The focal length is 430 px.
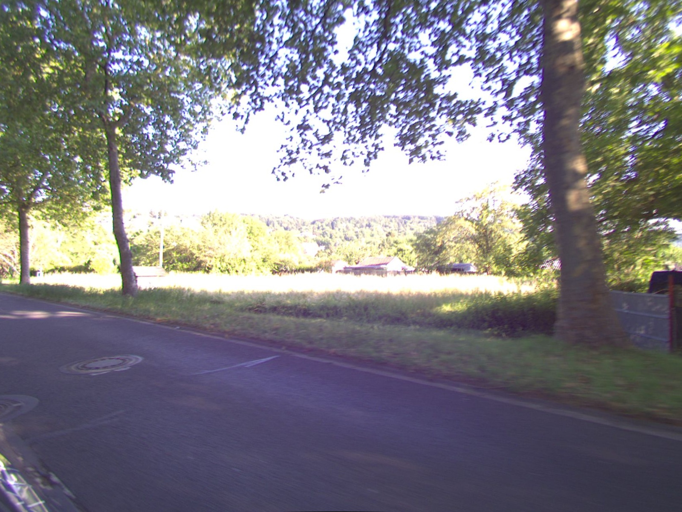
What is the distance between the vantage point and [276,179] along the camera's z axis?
1040 centimetres

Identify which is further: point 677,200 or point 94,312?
point 94,312

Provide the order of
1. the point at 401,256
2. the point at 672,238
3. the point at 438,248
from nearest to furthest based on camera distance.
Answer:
1. the point at 672,238
2. the point at 438,248
3. the point at 401,256

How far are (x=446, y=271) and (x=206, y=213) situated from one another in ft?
136

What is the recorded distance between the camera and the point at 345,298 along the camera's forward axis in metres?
21.6

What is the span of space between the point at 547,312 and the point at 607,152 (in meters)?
5.45

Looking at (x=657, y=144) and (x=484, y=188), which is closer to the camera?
(x=657, y=144)

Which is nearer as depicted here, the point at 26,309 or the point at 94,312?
the point at 94,312

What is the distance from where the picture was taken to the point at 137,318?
10.3 metres

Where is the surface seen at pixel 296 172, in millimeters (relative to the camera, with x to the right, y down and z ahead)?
(-1075, -1939, 10170)

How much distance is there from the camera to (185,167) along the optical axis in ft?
62.4

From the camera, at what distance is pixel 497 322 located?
1536 centimetres

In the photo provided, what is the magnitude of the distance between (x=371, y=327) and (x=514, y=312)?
5120mm

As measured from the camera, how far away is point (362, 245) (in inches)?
2921

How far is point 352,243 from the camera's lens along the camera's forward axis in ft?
241

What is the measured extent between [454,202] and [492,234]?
6.93 metres

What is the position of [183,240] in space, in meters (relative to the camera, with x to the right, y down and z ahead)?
(-21.44, -2.02, 57.60)

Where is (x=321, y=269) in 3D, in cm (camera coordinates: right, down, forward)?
(-265, 183, 5825)

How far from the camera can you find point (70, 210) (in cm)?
2676

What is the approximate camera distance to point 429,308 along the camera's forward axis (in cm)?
1791

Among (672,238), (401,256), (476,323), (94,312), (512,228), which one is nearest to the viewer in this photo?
(672,238)

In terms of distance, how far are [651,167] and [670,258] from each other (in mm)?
2483

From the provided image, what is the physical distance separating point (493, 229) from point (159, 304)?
38.8 metres
